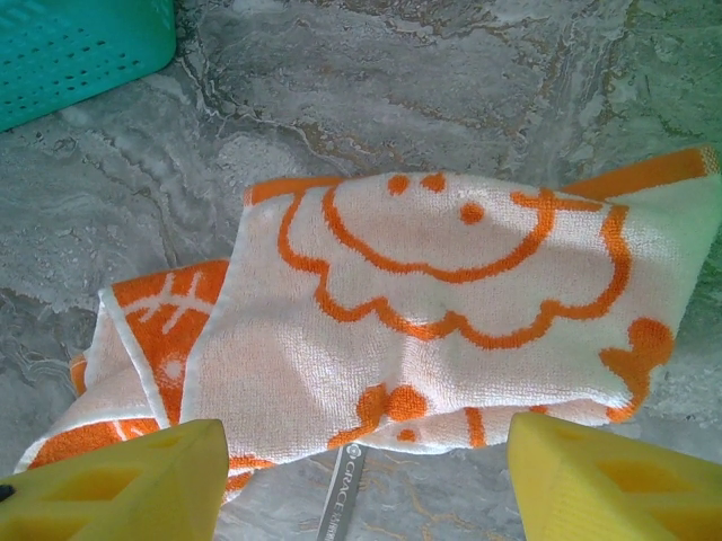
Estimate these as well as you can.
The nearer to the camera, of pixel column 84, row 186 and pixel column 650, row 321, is pixel column 650, row 321.
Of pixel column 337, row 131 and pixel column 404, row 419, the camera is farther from pixel column 337, row 131.
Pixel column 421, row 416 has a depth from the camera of 18.7 centimetres.
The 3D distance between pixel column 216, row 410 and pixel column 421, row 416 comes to 8.9 centimetres.
